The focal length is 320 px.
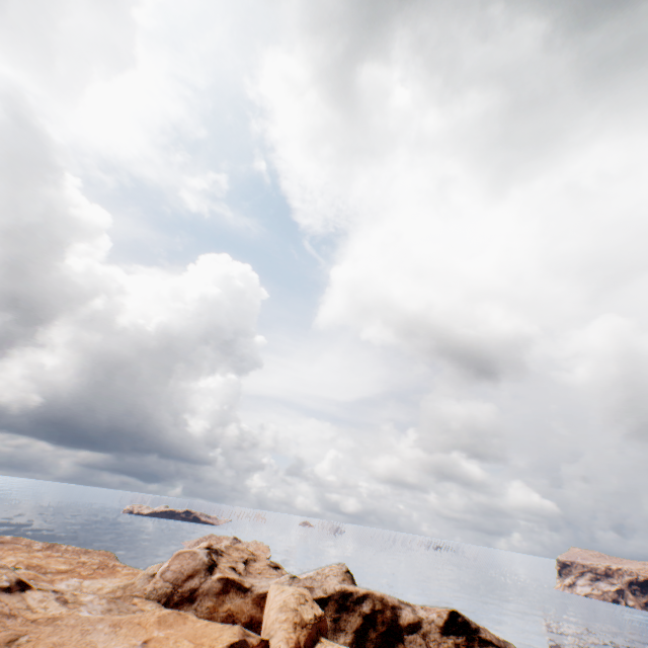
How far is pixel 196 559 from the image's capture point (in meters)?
38.7

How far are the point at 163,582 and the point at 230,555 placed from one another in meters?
17.3

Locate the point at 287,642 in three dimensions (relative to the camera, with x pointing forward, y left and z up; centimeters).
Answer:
(2464, 281, -2422)

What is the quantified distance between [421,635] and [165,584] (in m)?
28.5

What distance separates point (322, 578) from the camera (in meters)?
40.5

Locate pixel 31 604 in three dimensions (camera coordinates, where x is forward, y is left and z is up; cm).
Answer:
(2316, 2088, -2008)

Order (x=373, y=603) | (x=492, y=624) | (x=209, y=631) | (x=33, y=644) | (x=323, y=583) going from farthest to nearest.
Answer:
(x=492, y=624), (x=323, y=583), (x=373, y=603), (x=209, y=631), (x=33, y=644)

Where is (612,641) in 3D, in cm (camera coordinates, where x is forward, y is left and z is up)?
(7175, -6379, -7029)

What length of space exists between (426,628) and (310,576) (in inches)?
565

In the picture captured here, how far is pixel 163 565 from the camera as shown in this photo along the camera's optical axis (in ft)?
128

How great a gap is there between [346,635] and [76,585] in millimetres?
29933

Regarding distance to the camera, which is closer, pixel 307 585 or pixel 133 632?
pixel 133 632

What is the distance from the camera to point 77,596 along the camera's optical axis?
27.0 metres

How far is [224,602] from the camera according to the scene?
34906 millimetres

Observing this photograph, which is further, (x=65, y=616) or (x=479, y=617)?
(x=479, y=617)

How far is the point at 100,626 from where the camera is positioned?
22484mm

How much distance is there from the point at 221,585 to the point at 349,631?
1466cm

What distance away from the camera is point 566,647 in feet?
206

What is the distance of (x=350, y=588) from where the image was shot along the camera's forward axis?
3722 centimetres

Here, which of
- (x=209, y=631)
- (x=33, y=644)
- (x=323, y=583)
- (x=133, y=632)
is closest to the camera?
(x=33, y=644)

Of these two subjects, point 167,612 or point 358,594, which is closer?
point 167,612

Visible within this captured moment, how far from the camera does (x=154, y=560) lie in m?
78.0

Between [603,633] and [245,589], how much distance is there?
318 feet
